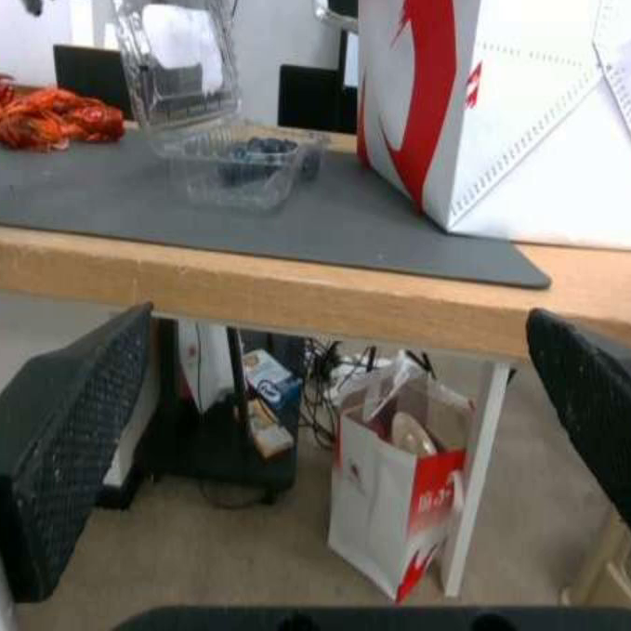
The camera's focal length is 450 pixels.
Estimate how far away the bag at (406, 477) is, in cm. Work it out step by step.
Actual span ~ 28.8 cm
Opposite edges: (333, 471), (461, 482)
Span in the image = sqrt((461 - 333)**2 + (482 - 471)**2) = 128 px
Distance = focal length * actual span / span in the image = 450 * 28.8 / 128 = 101.2 cm
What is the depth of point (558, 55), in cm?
30.0
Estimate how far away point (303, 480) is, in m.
1.298
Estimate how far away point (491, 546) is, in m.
1.162
